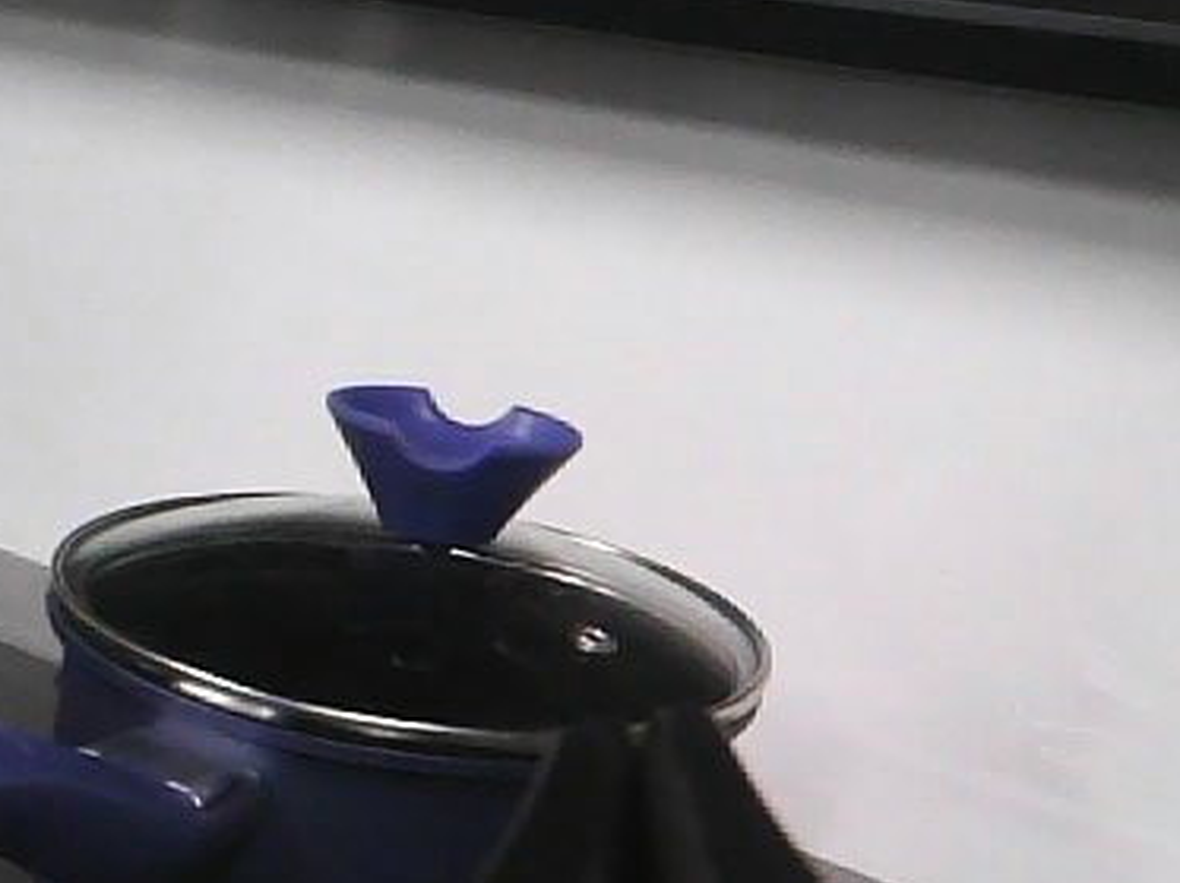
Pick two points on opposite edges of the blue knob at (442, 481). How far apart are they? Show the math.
True size ~ 3.1 cm
Edge pixels: (430, 543), (454, 422)
Size in the image = sqrt((454 - 430)**2 + (543 - 422)**2) = 123 px
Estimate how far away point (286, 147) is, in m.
0.730
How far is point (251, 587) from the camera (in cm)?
34.9
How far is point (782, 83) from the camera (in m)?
0.616
